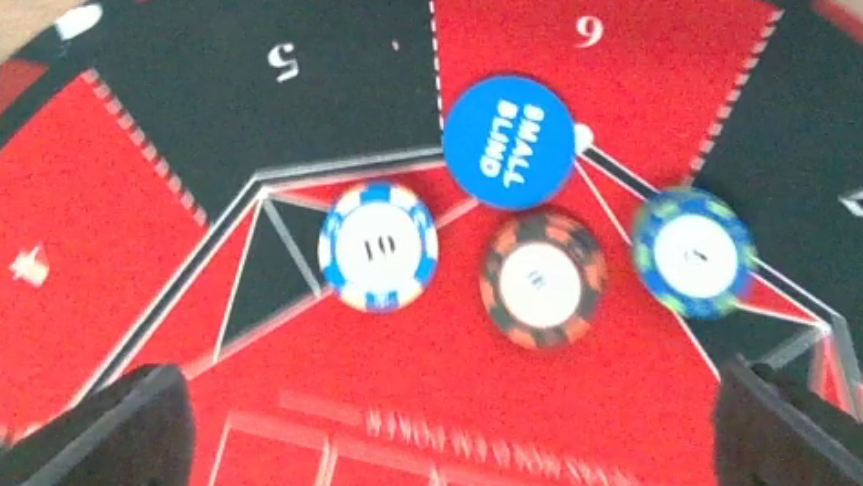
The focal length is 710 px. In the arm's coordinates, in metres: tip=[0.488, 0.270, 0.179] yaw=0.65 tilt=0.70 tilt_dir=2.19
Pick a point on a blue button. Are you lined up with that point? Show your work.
Blue button: pixel (509, 148)
Where the gripper would land if it went straight down: (439, 362)
Error right in the image ≈ 0.025 m
Error up in the image ≈ 0.075 m
Image right, in the arm's axes = (cos(yaw), sin(yaw)) = (cos(0.65), sin(0.65)) = (0.796, 0.605)
Image up, in the arm's axes = (-sin(yaw), cos(yaw)) = (-0.605, 0.796)
Move = error right × image right + error up × image up = 0.025 × (0.796, 0.605) + 0.075 × (-0.605, 0.796) = (-0.025, 0.075) m
New position = tip + move = (0.488, 0.270) + (-0.025, 0.075) = (0.463, 0.345) m
Distance to move = √((-0.025)² + 0.075²) = 0.079 m
Lined up (within 0.02 m)? 0.079 ≥ 0.02, so no
